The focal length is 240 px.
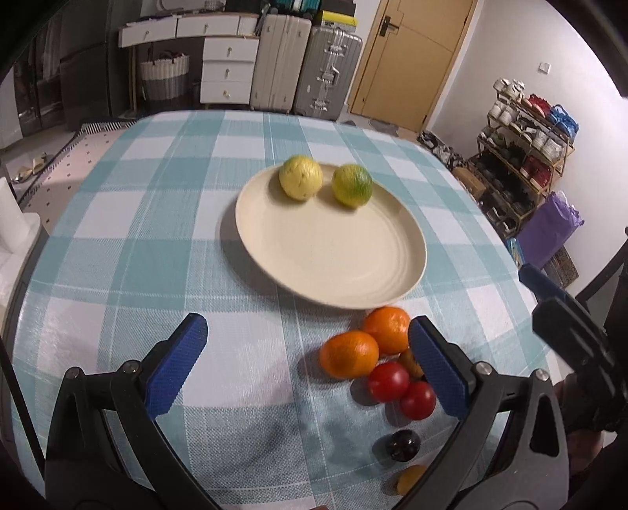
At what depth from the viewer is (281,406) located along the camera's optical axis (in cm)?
14.6

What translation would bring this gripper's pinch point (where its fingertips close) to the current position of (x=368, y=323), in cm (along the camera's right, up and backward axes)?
(5.0, -2.9, -5.5)

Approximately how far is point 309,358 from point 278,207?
169 millimetres

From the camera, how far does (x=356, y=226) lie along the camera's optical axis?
0.932 feet

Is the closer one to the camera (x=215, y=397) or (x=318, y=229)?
(x=215, y=397)

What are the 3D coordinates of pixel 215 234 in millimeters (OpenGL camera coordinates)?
(-94, 12, -234)

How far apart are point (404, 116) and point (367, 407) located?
108.76 inches

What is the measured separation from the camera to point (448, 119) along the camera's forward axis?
6.628 ft

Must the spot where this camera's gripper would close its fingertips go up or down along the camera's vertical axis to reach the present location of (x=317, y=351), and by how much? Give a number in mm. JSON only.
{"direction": "down", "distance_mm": 50}

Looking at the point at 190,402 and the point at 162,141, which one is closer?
the point at 190,402

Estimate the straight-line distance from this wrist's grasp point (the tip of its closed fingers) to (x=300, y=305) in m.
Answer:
0.08

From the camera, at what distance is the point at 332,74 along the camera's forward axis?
1340mm

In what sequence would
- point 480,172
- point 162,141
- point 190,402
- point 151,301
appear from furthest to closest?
point 480,172
point 162,141
point 151,301
point 190,402

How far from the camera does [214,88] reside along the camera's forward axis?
1.31 metres

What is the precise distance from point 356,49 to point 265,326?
1752 mm

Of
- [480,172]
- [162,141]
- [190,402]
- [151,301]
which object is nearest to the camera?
[190,402]

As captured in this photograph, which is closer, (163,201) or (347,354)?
(347,354)

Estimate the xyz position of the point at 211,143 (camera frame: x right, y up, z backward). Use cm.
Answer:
(-15.9, 16.8, -35.1)

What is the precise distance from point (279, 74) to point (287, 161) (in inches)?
58.64

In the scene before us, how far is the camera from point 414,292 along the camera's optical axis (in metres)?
0.24

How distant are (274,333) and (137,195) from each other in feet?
0.81

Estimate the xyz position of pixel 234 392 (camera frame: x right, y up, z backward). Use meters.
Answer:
(-0.053, -0.106, -0.145)

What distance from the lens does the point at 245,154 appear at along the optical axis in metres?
0.34

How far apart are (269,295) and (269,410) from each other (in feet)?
0.32

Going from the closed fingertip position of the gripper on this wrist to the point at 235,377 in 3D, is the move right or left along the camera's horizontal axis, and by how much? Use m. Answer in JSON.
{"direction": "left", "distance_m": 0.053}

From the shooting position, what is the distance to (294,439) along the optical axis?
13.0cm

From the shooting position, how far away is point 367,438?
0.14m
